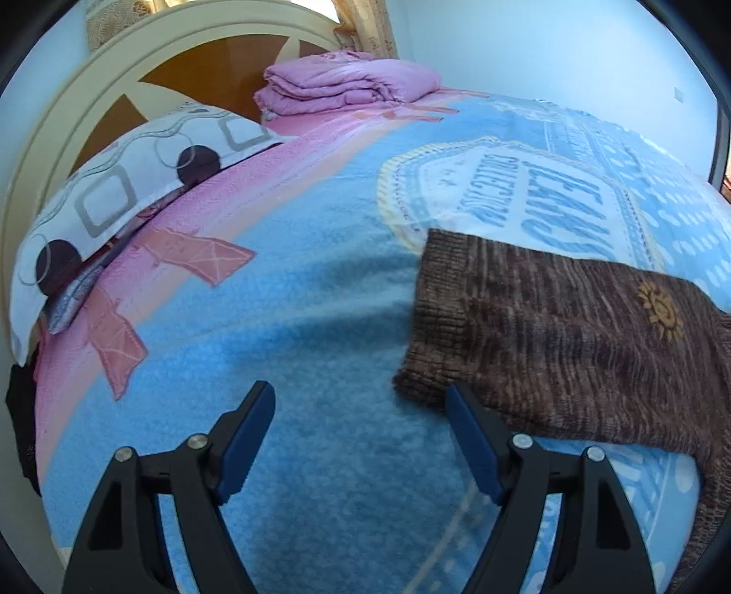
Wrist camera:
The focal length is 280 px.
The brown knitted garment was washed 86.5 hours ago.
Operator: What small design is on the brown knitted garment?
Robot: A yellowish sun-like design
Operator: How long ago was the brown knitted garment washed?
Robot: The brown knitted garment was washed 86.5 hours ago.
Operator: Is the spot at pixel (302, 461) or is the spot at pixel (454, 541) the farther one from the camera?
Robot: the spot at pixel (302, 461)
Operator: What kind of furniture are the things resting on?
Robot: A bed
Operator: For the folded pink quilt at (347, 82) and the blue bedspread at (274, 320), which is farther from the camera?
Robot: the folded pink quilt
Operator: From the spot at pixel (265, 85), how far is the folded pink quilt at (347, 82) in centimeters?
Robot: approx. 31.7 centimeters
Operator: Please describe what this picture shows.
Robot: Two dark gripper jaws reach over a bed with a blue and pink cover, on which lie a brown knitted garment, a patterned pillow and a folded pink quilt.
Operator: camera to the spot at pixel (396, 231) distance pls
Answer in centimeters.
Robot: approx. 20.2 centimeters
